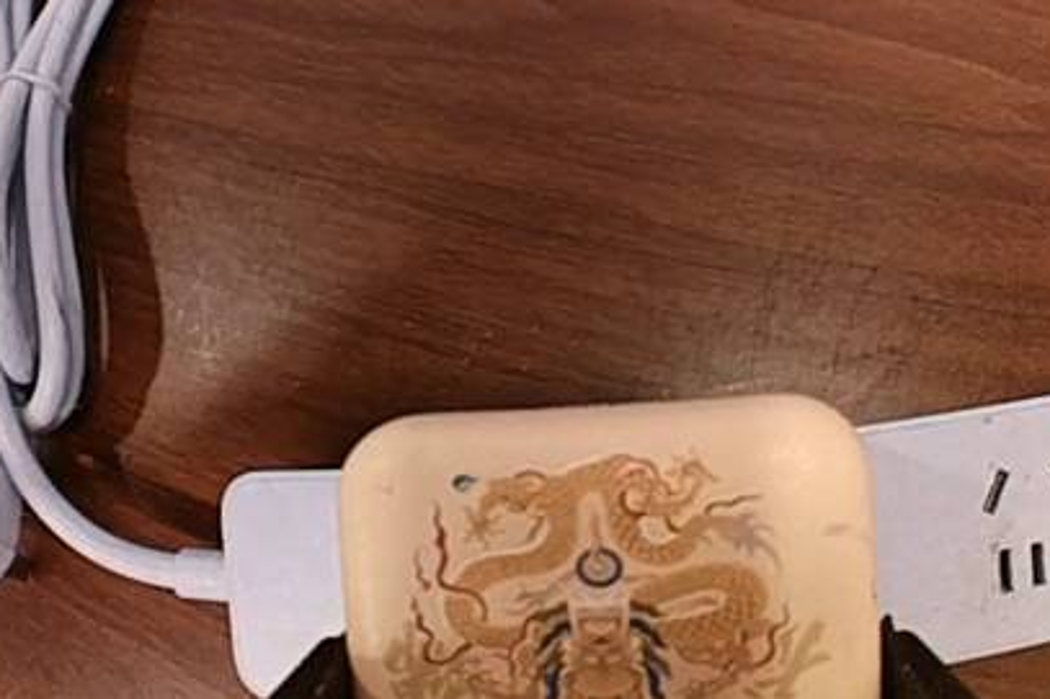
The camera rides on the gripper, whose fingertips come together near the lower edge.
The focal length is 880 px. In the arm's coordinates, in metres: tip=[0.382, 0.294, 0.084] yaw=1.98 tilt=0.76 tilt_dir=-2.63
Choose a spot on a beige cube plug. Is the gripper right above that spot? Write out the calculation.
Beige cube plug: pixel (610, 602)
Spot straight below the gripper: (614, 689)
Error right in the picture ≈ 0.001 m
Error up in the picture ≈ 0.013 m
Picture right, in the arm's axes = (cos(yaw), sin(yaw)) = (cos(1.98), sin(1.98)) = (-0.398, 0.917)
Picture up, in the arm's axes = (-sin(yaw), cos(yaw)) = (-0.917, -0.398)
Move = error right × picture right + error up × picture up = 0.001 × (-0.398, 0.917) + 0.013 × (-0.917, -0.398) = (-0.012, -0.004) m
Target = tip + move = (0.382, 0.294) + (-0.012, -0.004) = (0.370, 0.290) m
Distance to move = √((-0.012)² + (-0.004)²) = 0.013 m
Lined up (within 0.02 m)? 0.013 < 0.02, so yes
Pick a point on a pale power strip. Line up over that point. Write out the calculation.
Pale power strip: pixel (1030, 524)
Spot straight below the gripper: (614, 689)
Error right in the picture ≈ 0.068 m
Error up in the picture ≈ 0.014 m
Picture right, in the arm's axes = (cos(yaw), sin(yaw)) = (cos(1.98), sin(1.98)) = (-0.398, 0.917)
Picture up, in the arm's axes = (-sin(yaw), cos(yaw)) = (-0.917, -0.398)
Move = error right × picture right + error up × picture up = 0.068 × (-0.398, 0.917) + 0.014 × (-0.917, -0.398) = (-0.040, 0.057) m
Target = tip + move = (0.382, 0.294) + (-0.040, 0.057) = (0.342, 0.351) m
Distance to move = √((-0.040)² + 0.057²) = 0.070 m
Lined up already (within 0.02 m)? 0.070 ≥ 0.02, so no
